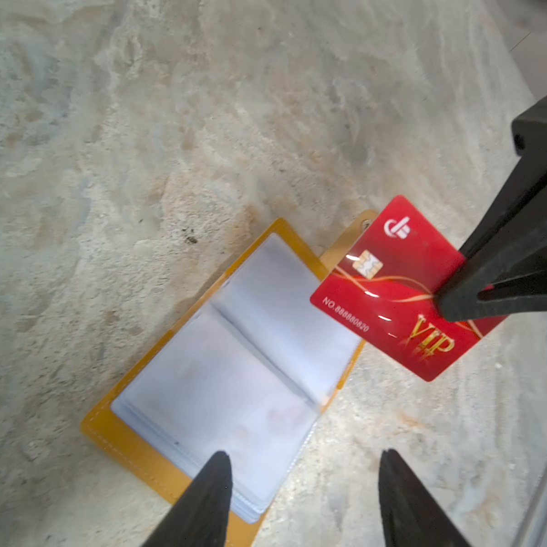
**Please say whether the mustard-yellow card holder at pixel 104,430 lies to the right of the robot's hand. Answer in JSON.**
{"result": false}

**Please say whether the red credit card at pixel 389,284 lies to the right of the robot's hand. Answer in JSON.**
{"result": true}

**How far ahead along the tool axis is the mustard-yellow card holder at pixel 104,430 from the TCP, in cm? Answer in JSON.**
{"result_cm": 4.2}

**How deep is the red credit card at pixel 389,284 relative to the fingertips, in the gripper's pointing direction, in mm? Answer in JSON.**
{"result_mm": 57}

